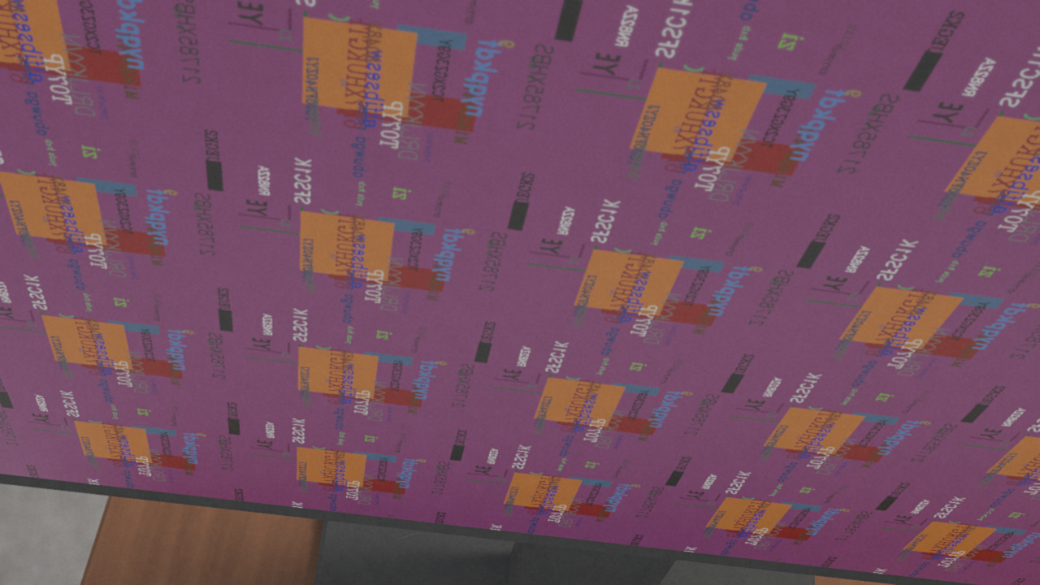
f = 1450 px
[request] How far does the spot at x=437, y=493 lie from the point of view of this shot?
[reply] 48.7 cm
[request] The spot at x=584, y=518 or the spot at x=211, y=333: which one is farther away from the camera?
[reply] The spot at x=584, y=518
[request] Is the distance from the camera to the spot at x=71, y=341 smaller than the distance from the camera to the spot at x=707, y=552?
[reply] Yes
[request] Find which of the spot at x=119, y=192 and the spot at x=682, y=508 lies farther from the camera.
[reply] The spot at x=682, y=508
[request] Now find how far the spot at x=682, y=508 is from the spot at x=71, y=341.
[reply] 20.4 cm
